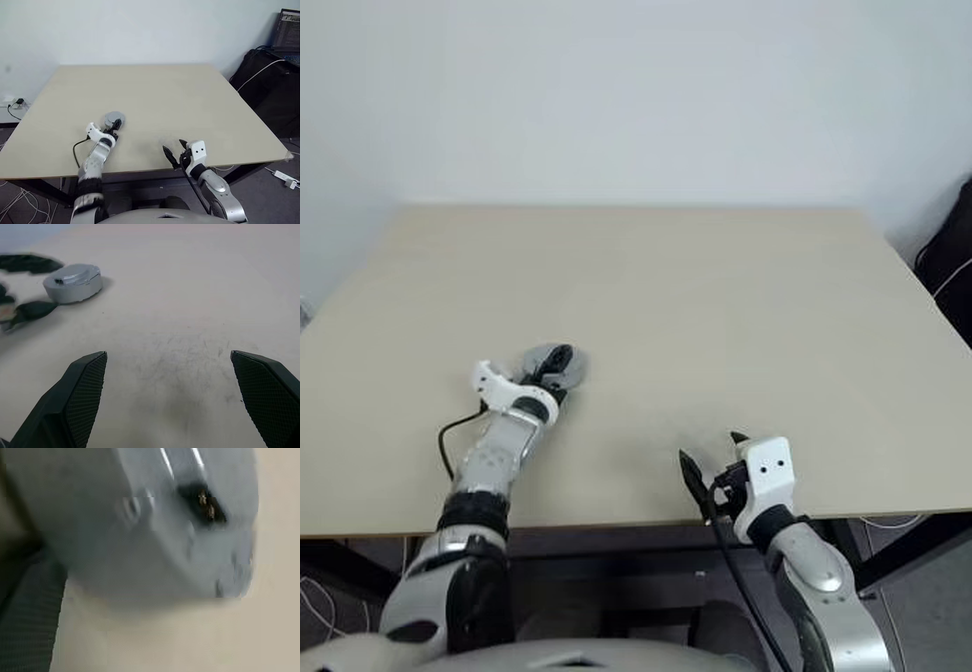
For this image, is the lid at (138, 461) less than 4 cm away from the camera?
(A) Yes (B) No
(B) No
Is pixel (107, 535) less than 3 cm from the camera?
(A) Yes (B) No
(B) No
I want to know how far pixel (30, 599) is from the camera.
(A) 12 cm (B) 3 cm (C) 8 cm (D) 5 cm
(C) 8 cm
the depth at pixel (53, 667)?
(A) 9 cm (B) 5 cm
(A) 9 cm
Report the depth value at pixel (12, 616).
(A) 5 cm (B) 7 cm
(B) 7 cm
